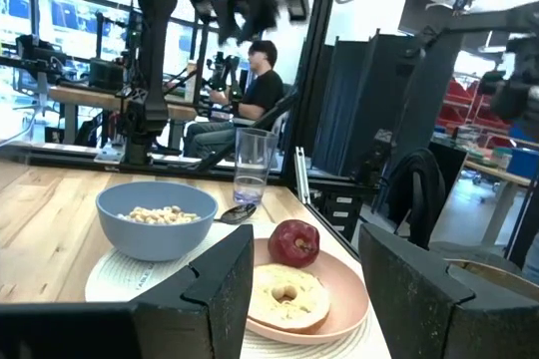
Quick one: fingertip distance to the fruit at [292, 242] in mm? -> approx. 308 mm
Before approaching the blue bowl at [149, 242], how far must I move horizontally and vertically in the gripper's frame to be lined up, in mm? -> left by 161 mm, then down by 139 mm
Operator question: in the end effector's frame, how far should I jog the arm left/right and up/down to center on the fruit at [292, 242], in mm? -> right by 8 mm, then down by 156 mm
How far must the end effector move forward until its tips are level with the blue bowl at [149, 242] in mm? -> approx. 234 mm
